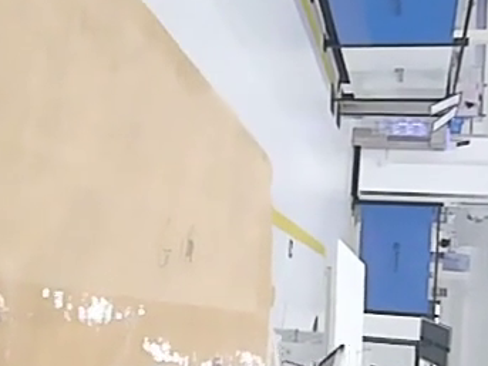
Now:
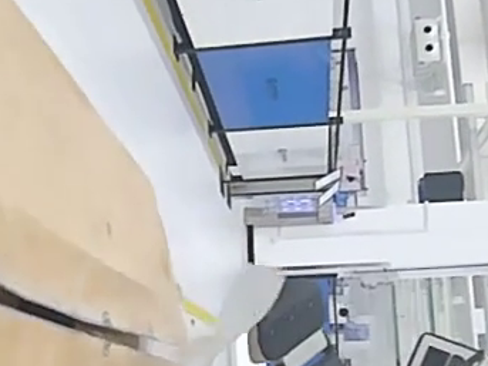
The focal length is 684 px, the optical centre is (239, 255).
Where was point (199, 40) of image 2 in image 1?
out of view
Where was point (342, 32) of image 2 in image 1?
out of view
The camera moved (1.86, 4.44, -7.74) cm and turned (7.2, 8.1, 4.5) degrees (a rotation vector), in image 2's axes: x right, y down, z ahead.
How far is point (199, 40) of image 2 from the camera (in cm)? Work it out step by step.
In image 1: out of view, so can't triangulate
Depth ≈ 423.3 cm
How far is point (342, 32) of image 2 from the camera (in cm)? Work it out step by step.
In image 1: out of view, so can't triangulate
Depth ≈ 411.7 cm
